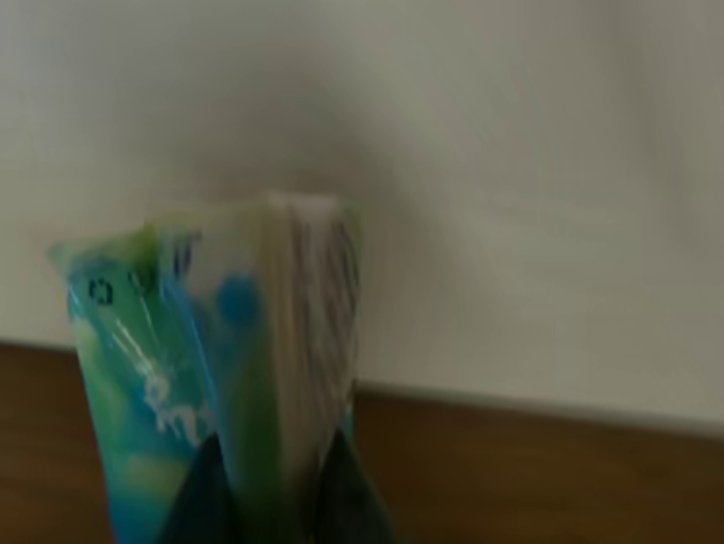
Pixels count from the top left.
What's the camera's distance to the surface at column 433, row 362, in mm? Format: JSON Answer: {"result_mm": 310}
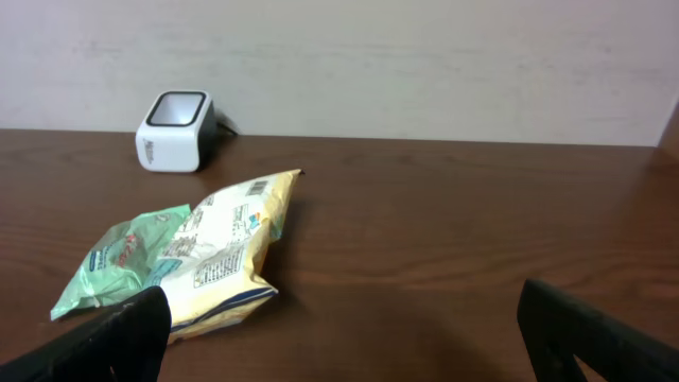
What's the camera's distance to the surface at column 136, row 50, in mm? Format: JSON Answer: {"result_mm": 547}
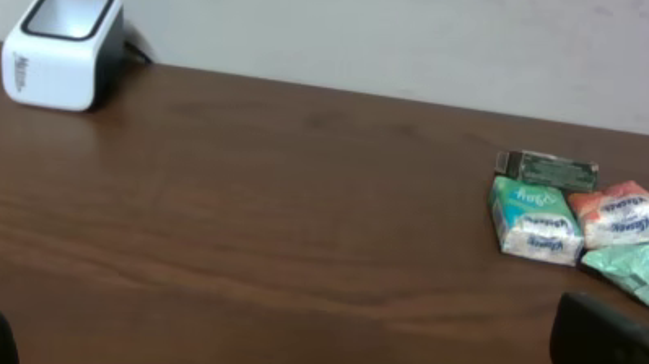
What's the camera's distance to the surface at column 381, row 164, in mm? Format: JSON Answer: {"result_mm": 493}
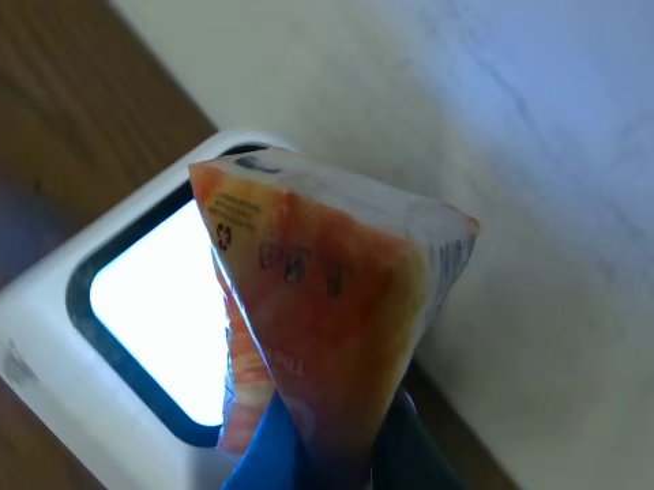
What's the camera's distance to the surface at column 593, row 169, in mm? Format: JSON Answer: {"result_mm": 134}
